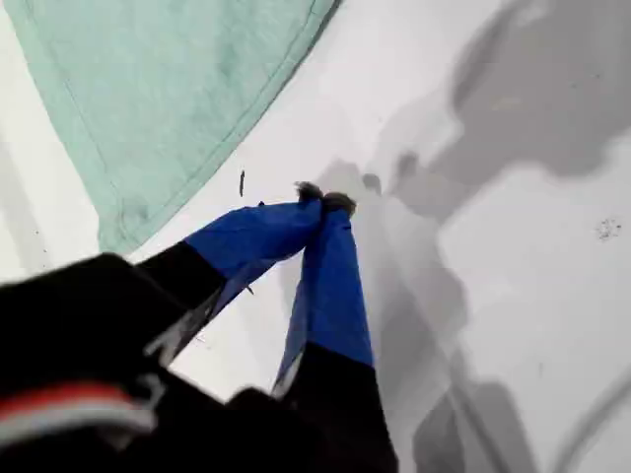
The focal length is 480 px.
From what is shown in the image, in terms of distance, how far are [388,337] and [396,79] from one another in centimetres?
9.7

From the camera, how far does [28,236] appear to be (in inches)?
12.76

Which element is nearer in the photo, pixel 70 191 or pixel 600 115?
pixel 600 115

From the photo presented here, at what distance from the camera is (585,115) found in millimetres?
145

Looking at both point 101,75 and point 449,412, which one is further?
point 101,75

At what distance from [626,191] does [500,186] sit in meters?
0.04

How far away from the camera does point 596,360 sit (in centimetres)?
15.3

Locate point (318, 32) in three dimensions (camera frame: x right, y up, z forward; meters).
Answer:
(0.003, 0.079, 0.187)

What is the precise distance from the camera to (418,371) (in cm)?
18.3

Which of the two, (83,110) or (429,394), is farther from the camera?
(83,110)

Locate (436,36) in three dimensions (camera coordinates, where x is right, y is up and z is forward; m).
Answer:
(0.042, 0.068, 0.165)

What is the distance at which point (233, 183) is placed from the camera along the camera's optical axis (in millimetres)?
222

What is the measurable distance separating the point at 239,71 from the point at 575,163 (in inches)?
5.48

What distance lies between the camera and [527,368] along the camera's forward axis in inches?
6.42

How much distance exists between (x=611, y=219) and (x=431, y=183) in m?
0.06

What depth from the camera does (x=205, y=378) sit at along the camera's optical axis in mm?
241

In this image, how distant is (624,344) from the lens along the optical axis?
14.8 cm

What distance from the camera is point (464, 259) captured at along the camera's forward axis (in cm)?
16.9

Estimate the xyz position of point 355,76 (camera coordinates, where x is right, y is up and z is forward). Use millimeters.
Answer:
(16, 60, 182)

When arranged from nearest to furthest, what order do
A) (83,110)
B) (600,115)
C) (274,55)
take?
(600,115) → (274,55) → (83,110)

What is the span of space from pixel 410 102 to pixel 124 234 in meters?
0.17

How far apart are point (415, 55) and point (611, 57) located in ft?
0.19

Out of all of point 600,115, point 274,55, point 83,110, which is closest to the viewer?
point 600,115
